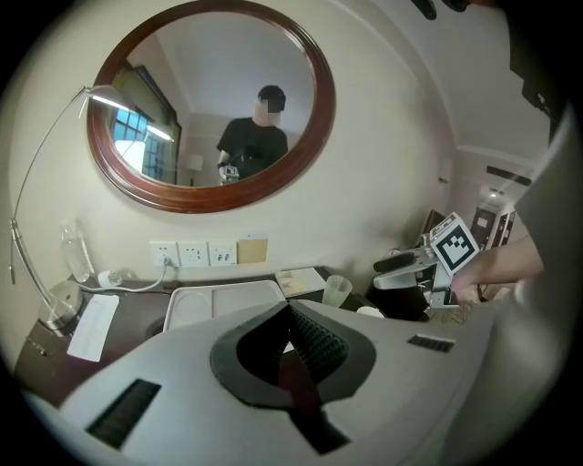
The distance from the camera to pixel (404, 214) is 87.5 cm.
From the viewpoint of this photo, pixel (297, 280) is 49.2 cm away.
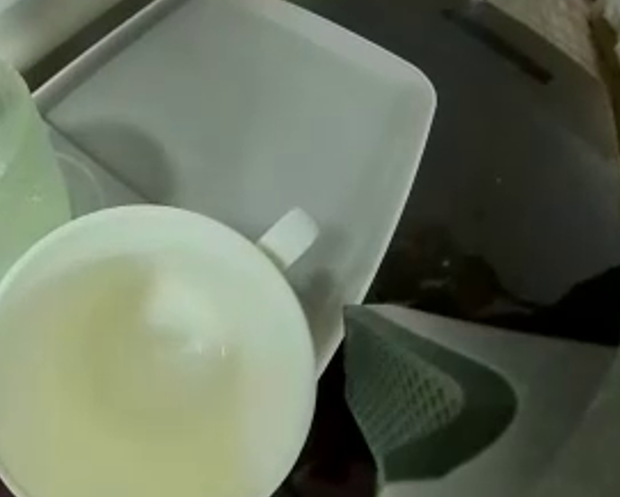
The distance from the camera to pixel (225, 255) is 8.6 cm.
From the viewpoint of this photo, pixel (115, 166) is 17.6 cm away.
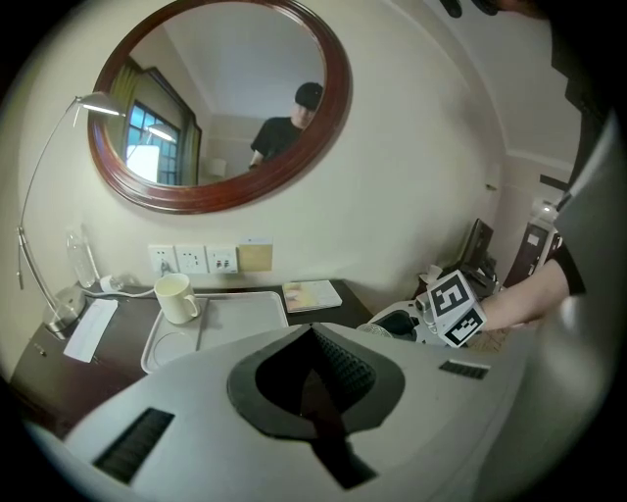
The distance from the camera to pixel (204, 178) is 29.8 cm.
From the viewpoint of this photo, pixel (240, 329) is 30.2 cm away.
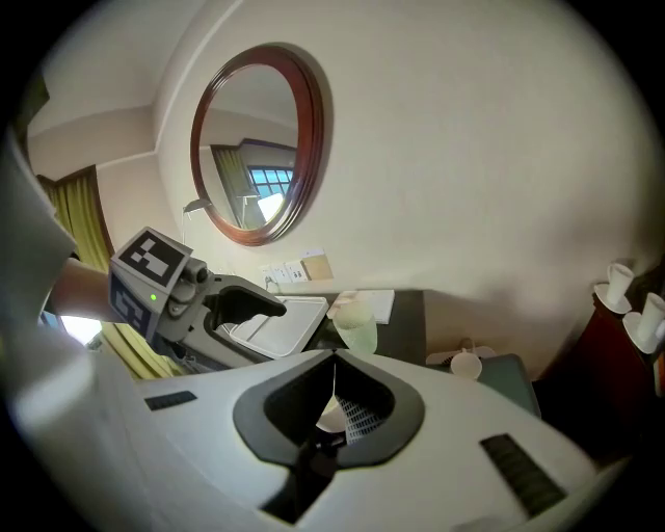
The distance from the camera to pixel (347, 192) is 38.8 cm.
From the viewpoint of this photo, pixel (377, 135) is 28.9 cm away.
